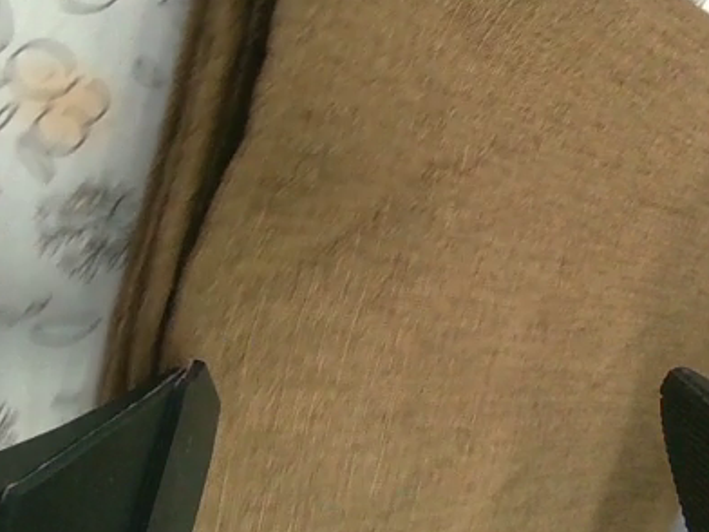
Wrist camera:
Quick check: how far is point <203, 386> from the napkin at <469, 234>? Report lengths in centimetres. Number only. 8.1
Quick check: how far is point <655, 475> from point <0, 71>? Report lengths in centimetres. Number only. 26.5
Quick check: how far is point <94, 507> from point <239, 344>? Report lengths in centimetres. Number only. 6.6
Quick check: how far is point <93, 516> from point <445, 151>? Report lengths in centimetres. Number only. 11.4
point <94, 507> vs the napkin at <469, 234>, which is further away napkin at <469, 234>
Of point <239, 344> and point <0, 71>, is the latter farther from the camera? no
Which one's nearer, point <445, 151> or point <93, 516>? point <93, 516>
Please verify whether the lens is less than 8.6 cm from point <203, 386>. no
